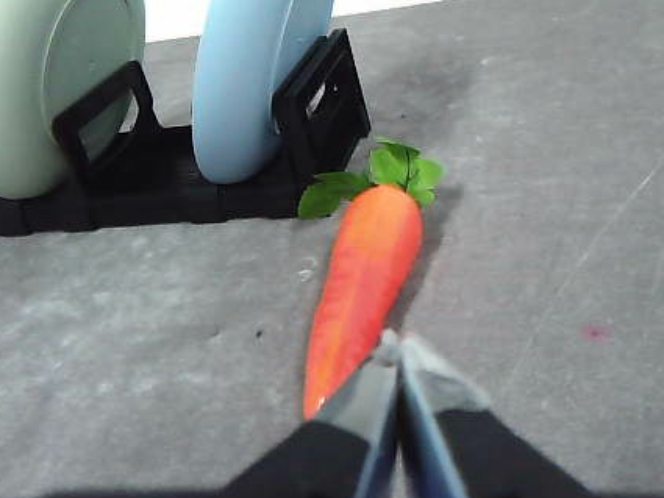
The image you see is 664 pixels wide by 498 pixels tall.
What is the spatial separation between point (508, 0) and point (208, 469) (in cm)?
56.4

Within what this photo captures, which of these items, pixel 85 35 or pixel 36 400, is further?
pixel 85 35

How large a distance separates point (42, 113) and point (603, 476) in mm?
364

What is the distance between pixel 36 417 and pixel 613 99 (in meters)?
0.390

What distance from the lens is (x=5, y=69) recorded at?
39.3 centimetres

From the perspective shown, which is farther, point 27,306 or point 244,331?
point 27,306

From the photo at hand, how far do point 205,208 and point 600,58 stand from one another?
31.5 centimetres

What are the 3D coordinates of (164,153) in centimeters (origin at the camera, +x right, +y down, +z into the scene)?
(-12.6, -7.3, 54.9)

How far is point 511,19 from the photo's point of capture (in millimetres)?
633

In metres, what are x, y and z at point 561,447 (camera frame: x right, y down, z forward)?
(0.084, 0.072, 0.254)

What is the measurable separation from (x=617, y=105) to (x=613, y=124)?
0.086ft

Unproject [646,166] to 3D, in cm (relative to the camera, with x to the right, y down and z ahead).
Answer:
(17.8, -4.7, 38.5)

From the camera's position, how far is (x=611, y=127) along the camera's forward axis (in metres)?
0.429

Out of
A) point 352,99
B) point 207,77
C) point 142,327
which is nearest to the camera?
point 207,77

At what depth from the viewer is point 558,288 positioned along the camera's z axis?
1.058 feet

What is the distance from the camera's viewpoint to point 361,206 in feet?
1.157

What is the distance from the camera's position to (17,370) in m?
0.378

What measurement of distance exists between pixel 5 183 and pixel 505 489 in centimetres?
43.9

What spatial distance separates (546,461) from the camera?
0.085 meters

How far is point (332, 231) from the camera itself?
414mm

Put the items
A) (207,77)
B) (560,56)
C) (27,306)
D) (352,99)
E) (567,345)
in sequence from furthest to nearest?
1. (560,56)
2. (352,99)
3. (27,306)
4. (207,77)
5. (567,345)

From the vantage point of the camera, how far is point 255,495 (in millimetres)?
59
